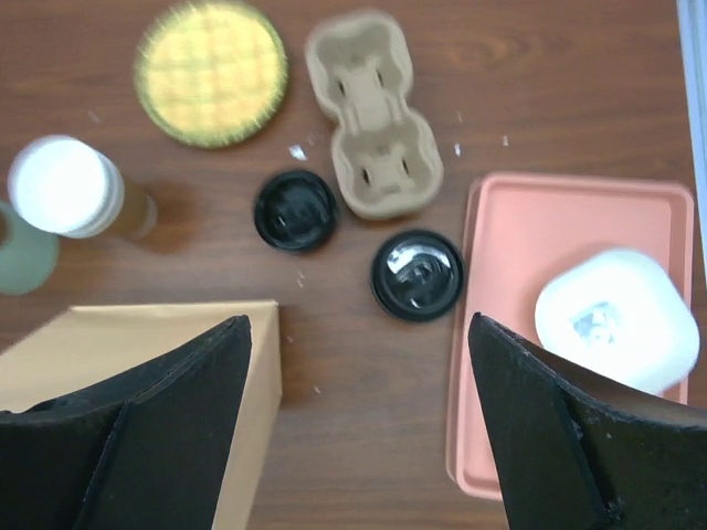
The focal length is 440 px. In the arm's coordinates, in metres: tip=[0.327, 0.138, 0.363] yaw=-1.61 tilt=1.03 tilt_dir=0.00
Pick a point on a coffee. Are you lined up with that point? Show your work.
Coffee: pixel (419, 275)
Where the gripper would land if lowered vertically: (378, 335)
Offset right in the picture ≈ 0.038 m
Offset up in the picture ≈ 0.053 m
Picture right, in the arm's axes = (cos(yaw), sin(yaw)) = (cos(-1.61), sin(-1.61)) = (-0.039, -0.999)
Picture up, in the arm's axes = (-sin(yaw), cos(yaw)) = (0.999, -0.039)
Move = offset right · picture right + offset up · picture up = 0.038 · (-0.039, -0.999) + 0.053 · (0.999, -0.039) = (0.051, -0.040) m
Target = tip + move = (0.327, 0.138) + (0.051, -0.040) = (0.378, 0.098) m
Length of the move = √(0.051² + (-0.040)²) = 0.065 m
Lined up (within 0.02 m)? 0.065 ≥ 0.02, so no
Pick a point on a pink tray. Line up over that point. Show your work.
Pink tray: pixel (530, 211)
Where the gripper would land if lowered vertically: (378, 335)
Offset right in the picture ≈ 0.169 m
Offset up in the picture ≈ 0.136 m
Picture right, in the arm's axes = (cos(yaw), sin(yaw)) = (cos(-1.61), sin(-1.61)) = (-0.039, -0.999)
Picture up, in the arm's axes = (-sin(yaw), cos(yaw)) = (0.999, -0.039)
Move = offset right · picture right + offset up · picture up = 0.169 · (-0.039, -0.999) + 0.136 · (0.999, -0.039) = (0.129, -0.174) m
Target = tip + move = (0.327, 0.138) + (0.129, -0.174) = (0.456, -0.036) m
Length of the move = √(0.129² + (-0.174)²) = 0.217 m
Already lined up (within 0.02 m)? 0.217 ≥ 0.02, so no
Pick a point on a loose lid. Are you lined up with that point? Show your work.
Loose lid: pixel (295, 211)
Where the gripper would land if lowered vertically: (378, 335)
Offset right in the picture ≈ -0.089 m
Offset up in the picture ≈ 0.133 m
Picture right, in the arm's axes = (cos(yaw), sin(yaw)) = (cos(-1.61), sin(-1.61)) = (-0.039, -0.999)
Picture up, in the arm's axes = (-sin(yaw), cos(yaw)) = (0.999, -0.039)
Move = offset right · picture right + offset up · picture up = -0.089 · (-0.039, -0.999) + 0.133 · (0.999, -0.039) = (0.136, 0.084) m
Target = tip + move = (0.327, 0.138) + (0.136, 0.084) = (0.463, 0.222) m
Length of the move = √(0.136² + 0.084²) = 0.160 m
Lined up (within 0.02 m)? 0.160 ≥ 0.02, so no
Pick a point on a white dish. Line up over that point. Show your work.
White dish: pixel (618, 318)
Where the gripper would land if lowered vertically: (378, 335)
Offset right in the picture ≈ 0.249 m
Offset up in the picture ≈ 0.017 m
Picture right, in the arm's axes = (cos(yaw), sin(yaw)) = (cos(-1.61), sin(-1.61)) = (-0.039, -0.999)
Picture up, in the arm's axes = (-sin(yaw), cos(yaw)) = (0.999, -0.039)
Move = offset right · picture right + offset up · picture up = 0.249 · (-0.039, -0.999) + 0.017 · (0.999, -0.039) = (0.007, -0.249) m
Target = tip + move = (0.327, 0.138) + (0.007, -0.249) = (0.334, -0.111) m
Length of the move = √(0.007² + (-0.249)²) = 0.249 m
Already lined up (within 0.02 m)? 0.249 ≥ 0.02, so no
